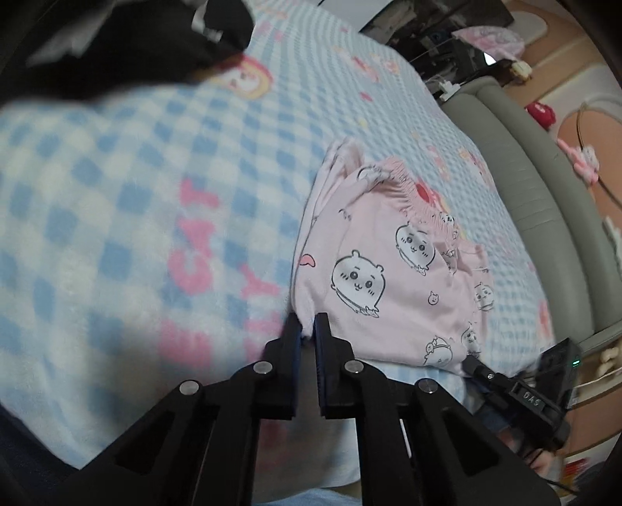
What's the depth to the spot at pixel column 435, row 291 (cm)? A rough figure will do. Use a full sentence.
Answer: From the lens, the spot at pixel column 435, row 291 is about 17 cm away.
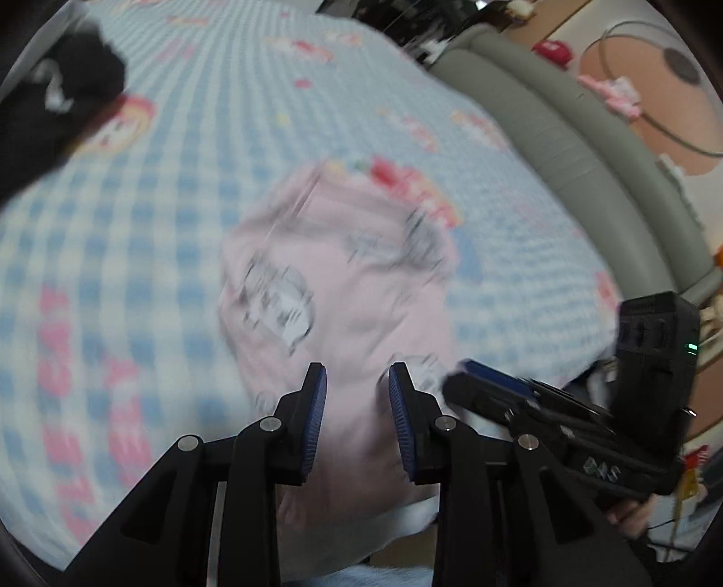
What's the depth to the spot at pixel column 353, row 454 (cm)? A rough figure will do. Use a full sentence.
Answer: From the lens, the spot at pixel column 353, row 454 is about 11 cm away.
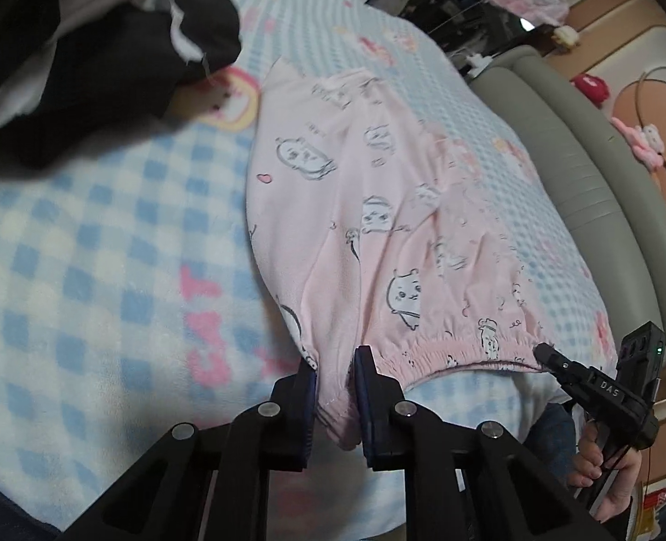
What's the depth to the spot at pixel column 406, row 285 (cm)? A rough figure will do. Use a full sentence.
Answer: From the lens, the spot at pixel column 406, row 285 is about 19 cm away.
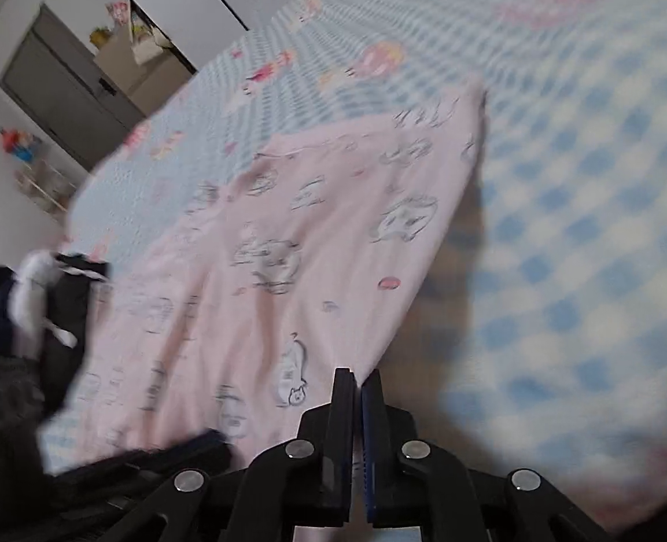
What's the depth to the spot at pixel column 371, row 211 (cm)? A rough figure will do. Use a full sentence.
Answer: From the lens, the spot at pixel column 371, row 211 is about 22 cm away.
